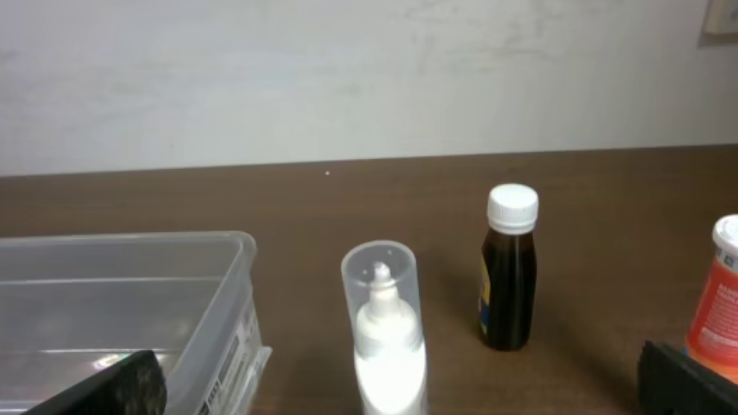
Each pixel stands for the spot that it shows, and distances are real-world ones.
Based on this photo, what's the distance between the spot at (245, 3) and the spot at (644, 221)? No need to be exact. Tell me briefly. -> Just about 0.51 meters.
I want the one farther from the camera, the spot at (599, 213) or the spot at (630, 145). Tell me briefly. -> The more distant is the spot at (630, 145).
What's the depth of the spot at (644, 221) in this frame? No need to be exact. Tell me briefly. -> The spot at (644, 221) sits about 0.44 meters away.
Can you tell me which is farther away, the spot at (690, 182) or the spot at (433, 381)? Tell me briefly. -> The spot at (690, 182).
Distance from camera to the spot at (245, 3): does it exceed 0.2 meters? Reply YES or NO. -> YES.
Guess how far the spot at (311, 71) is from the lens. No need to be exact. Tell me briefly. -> Around 0.59 meters.
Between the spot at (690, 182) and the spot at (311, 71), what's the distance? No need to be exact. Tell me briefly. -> roughly 0.47 meters
